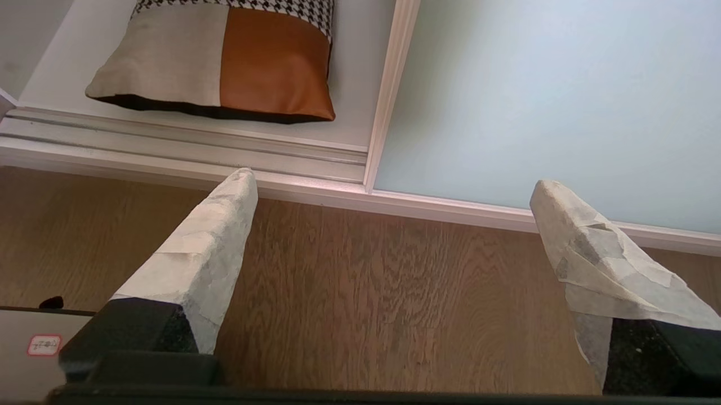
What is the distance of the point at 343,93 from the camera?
2.489 feet

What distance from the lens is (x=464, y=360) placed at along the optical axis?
2.194ft

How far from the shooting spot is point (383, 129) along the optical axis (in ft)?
1.578

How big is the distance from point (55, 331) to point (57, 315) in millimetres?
17

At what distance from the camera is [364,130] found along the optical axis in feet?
2.414

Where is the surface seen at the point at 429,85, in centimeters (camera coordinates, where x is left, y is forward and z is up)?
(-7.2, 39.0, 12.6)

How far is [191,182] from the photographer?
0.721 metres

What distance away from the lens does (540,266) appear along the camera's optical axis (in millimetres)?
760

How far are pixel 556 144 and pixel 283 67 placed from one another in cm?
45.3

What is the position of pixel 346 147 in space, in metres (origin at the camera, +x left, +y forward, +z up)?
(0.033, 0.726, 0.110)

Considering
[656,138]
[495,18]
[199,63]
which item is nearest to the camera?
[495,18]

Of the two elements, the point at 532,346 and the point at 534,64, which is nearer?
the point at 534,64

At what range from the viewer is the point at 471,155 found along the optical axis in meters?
0.522

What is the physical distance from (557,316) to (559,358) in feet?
0.258

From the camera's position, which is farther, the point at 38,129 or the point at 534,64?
the point at 38,129

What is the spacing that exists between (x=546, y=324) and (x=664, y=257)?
1.086 ft

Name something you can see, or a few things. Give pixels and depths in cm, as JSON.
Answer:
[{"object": "door", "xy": [534, 95], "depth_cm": 38.8}, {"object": "cushion", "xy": [226, 62], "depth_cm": 62.5}]

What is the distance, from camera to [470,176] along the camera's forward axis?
590 millimetres
